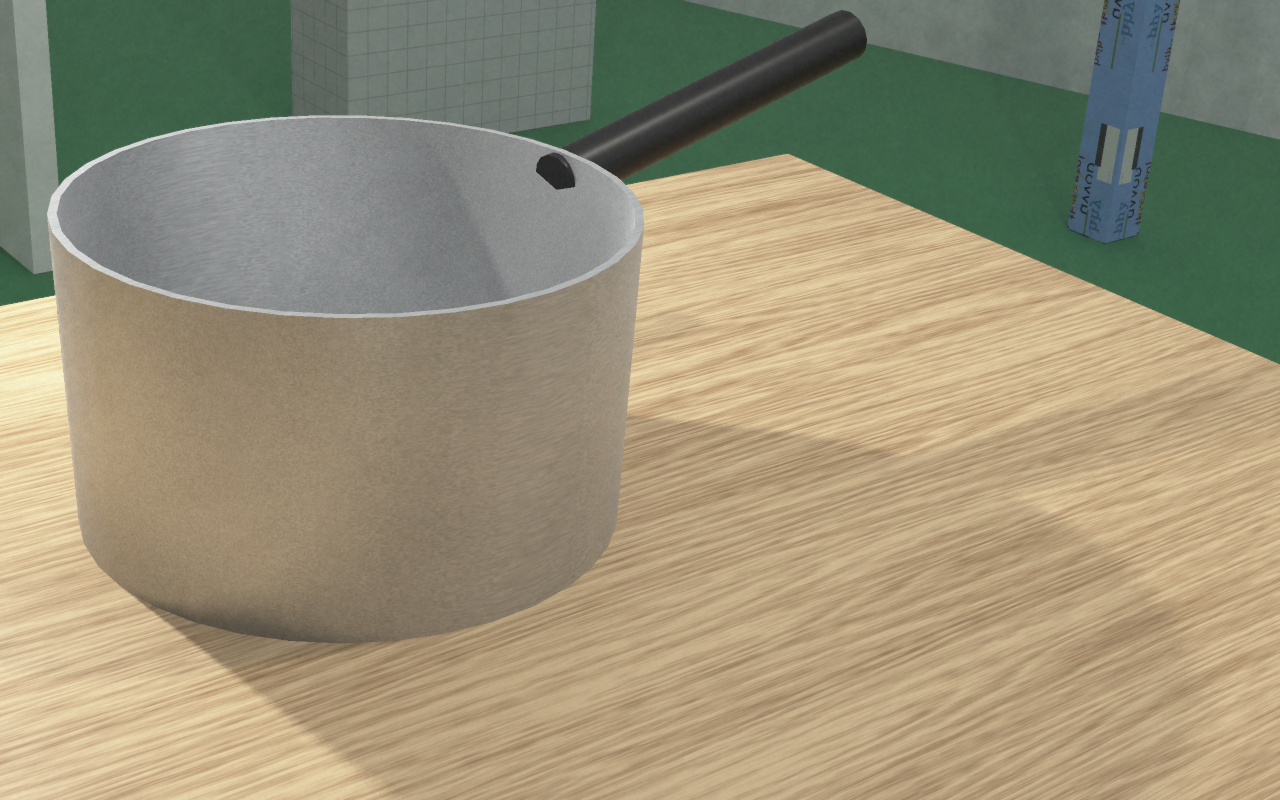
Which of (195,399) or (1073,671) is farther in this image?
(1073,671)

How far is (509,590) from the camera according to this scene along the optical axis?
2.117ft

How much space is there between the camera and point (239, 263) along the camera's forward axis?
76.0 cm

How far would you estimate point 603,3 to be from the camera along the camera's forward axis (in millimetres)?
4368

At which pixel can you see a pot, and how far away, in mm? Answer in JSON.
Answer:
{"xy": [367, 414], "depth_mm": 593}

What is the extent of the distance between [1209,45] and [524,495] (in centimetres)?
338.8

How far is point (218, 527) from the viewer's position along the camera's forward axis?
61.5cm

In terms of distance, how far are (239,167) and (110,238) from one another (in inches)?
2.51

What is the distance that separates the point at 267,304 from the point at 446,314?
208 mm

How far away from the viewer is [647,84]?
3805mm

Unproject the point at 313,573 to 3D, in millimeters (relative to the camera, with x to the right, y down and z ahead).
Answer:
(-103, 55, 617)

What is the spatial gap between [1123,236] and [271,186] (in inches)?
101.35

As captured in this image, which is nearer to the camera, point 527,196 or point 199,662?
point 199,662

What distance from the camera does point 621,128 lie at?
74.7cm

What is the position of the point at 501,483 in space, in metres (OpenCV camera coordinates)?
(-0.044, 0.027, 0.623)

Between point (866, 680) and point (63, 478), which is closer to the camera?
point (866, 680)

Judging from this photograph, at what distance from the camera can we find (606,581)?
2.211 feet

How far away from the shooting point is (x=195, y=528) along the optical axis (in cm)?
61.8
